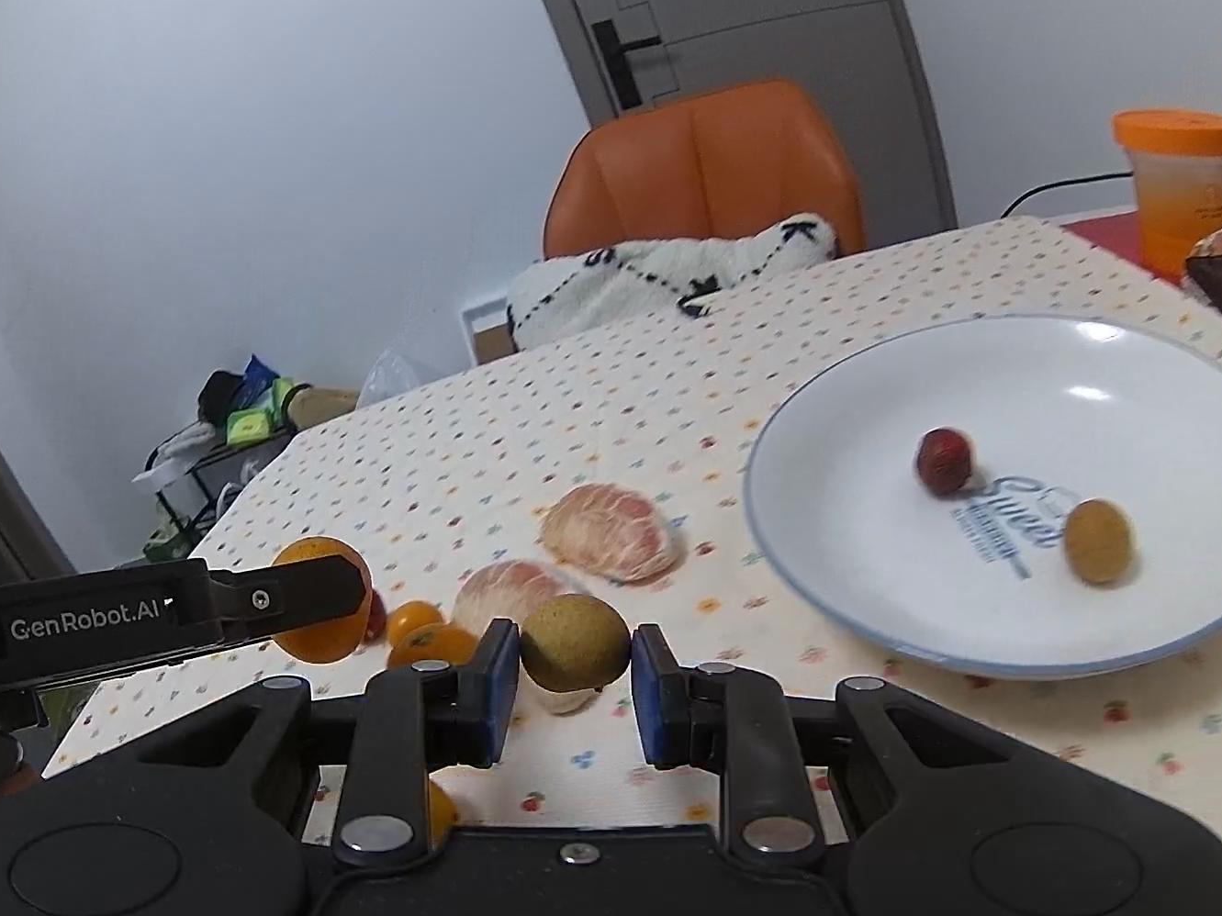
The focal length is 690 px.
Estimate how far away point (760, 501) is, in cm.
22.8
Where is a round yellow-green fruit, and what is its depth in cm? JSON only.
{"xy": [575, 642], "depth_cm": 12.8}
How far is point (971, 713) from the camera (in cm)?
16.6
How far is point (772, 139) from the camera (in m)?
0.838
